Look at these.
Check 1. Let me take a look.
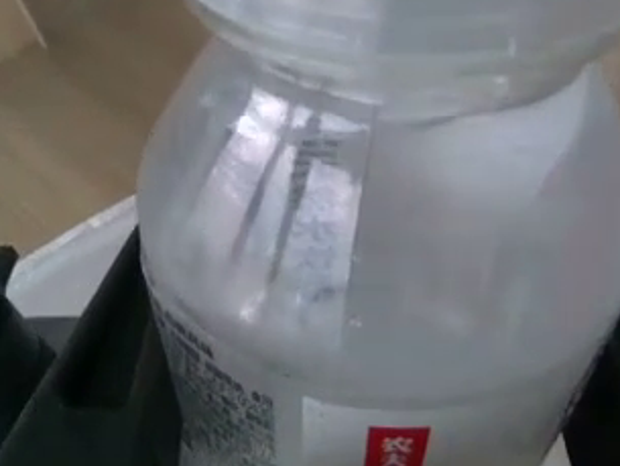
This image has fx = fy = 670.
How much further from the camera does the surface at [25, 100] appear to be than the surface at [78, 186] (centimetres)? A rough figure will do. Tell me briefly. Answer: I'd say 9 centimetres.
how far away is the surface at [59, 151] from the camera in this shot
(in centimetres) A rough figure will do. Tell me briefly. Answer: Roughly 46 centimetres from the viewpoint.
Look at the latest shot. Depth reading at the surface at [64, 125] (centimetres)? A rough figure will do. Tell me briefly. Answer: Roughly 48 centimetres from the viewpoint.
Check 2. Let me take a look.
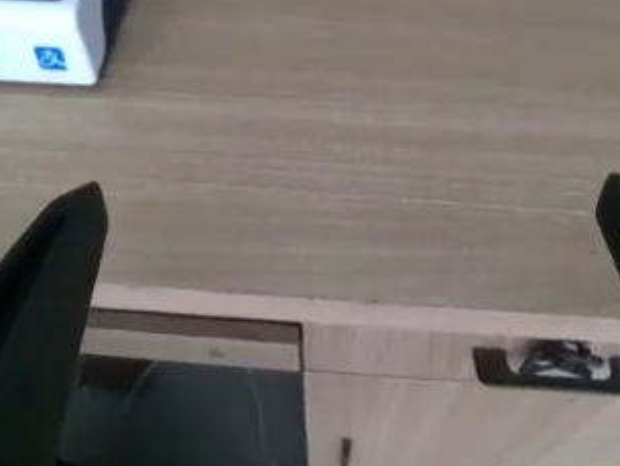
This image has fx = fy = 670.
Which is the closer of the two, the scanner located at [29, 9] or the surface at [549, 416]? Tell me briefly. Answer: The scanner located at [29, 9] sits closer.
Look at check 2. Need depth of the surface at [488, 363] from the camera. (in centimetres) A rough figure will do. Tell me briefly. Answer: It's about 44 centimetres away.
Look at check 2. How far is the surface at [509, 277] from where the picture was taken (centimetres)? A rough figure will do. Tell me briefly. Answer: 36 centimetres.
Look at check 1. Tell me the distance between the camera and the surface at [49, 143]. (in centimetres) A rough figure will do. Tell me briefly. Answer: Its depth is about 47 centimetres.
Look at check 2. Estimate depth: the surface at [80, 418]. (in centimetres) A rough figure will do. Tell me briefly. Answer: I'd estimate 104 centimetres.
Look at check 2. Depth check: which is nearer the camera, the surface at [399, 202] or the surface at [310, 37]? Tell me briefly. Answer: The surface at [399, 202] is closer to the camera.
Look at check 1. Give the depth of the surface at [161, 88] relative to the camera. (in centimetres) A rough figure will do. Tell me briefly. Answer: 49 centimetres.
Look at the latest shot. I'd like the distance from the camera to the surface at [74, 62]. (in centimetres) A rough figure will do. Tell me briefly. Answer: It's 41 centimetres away.
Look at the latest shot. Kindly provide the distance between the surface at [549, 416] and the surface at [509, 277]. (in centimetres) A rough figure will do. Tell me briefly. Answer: About 28 centimetres, straight-line.
